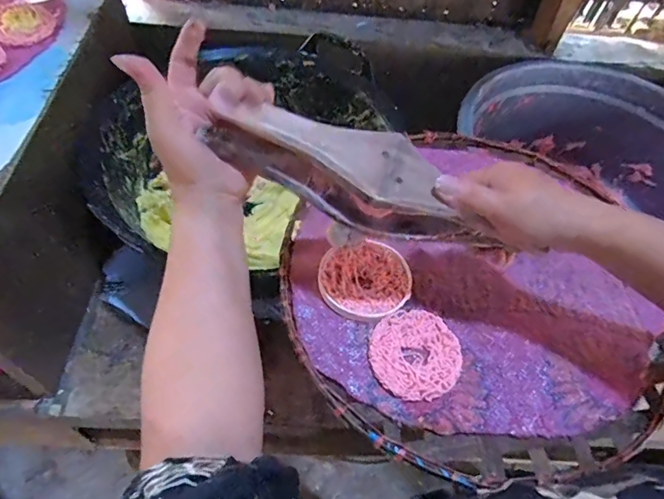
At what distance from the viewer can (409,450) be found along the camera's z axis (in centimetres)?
35.8

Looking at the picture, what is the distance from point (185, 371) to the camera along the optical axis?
29.3cm

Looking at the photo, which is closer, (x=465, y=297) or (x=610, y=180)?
(x=465, y=297)

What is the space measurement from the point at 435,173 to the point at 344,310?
146 millimetres

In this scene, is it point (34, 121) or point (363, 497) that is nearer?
point (363, 497)

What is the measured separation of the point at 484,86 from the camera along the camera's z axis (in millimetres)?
674

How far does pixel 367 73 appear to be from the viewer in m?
0.70

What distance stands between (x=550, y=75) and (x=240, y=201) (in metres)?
0.67

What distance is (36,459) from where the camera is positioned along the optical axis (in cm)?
117.2

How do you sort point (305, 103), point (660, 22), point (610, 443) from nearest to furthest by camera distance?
point (610, 443)
point (305, 103)
point (660, 22)

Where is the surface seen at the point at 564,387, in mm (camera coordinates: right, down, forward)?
(199, 118, 397)

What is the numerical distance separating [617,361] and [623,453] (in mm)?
81

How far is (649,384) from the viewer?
1.324ft

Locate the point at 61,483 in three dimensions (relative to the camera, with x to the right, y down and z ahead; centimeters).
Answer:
(-69.3, 60.0, 118.9)

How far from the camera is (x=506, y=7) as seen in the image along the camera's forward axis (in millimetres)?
886

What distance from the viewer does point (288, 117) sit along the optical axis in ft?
1.06

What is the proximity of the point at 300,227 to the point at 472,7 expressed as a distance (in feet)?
2.28

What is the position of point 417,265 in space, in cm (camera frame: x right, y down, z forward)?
(8.4, 1.6, 45.8)

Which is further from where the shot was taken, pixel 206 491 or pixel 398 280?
pixel 398 280

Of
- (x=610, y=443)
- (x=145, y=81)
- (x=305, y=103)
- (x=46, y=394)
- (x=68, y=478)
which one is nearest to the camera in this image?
(x=145, y=81)

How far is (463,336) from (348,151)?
0.20 meters

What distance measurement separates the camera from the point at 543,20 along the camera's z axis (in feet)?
2.83

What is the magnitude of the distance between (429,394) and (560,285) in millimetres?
186
